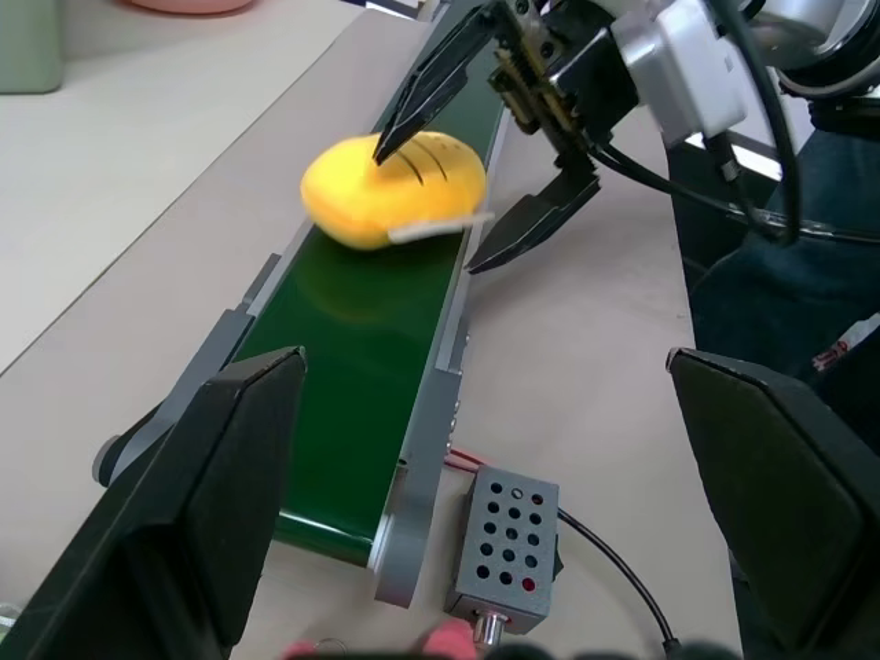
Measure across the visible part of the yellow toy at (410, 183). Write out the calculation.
Actual span ≈ 9.1 cm
Edges: (305, 206), (481, 168)
Span in the image = √((481 - 305)² + (206 - 168)²) = 180 px
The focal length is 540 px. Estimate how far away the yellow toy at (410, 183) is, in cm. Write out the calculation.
Depth = focal length · actual span / span in the image = 540 · 9.1 / 180 = 27.3 cm
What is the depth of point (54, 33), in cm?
42.5
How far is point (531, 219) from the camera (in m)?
0.286
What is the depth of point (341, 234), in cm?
26.5
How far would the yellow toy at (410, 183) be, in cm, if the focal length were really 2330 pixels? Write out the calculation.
Depth = focal length · actual span / span in the image = 2330 · 9.1 / 180 = 117.8 cm
